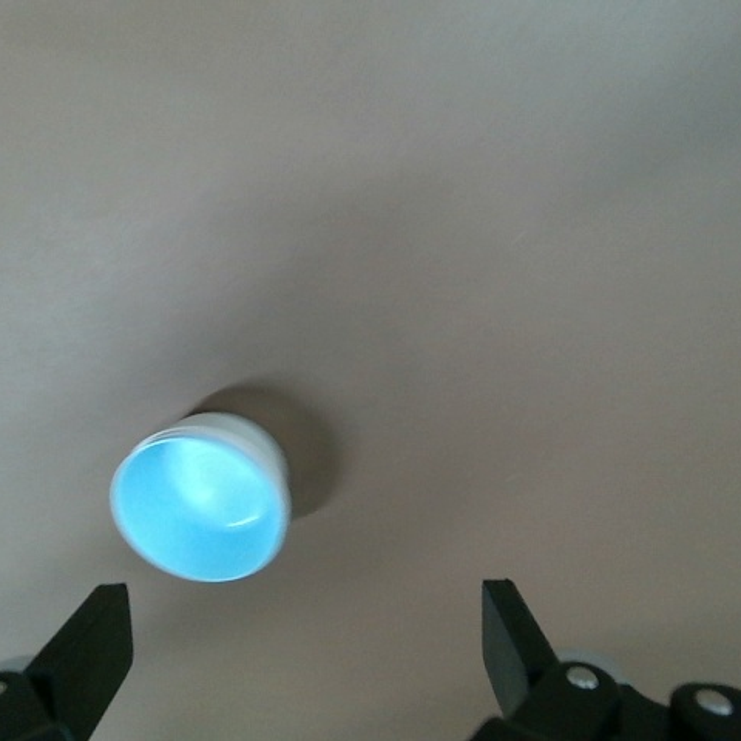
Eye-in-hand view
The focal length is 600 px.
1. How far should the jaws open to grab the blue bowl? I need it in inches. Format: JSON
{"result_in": 4.4}
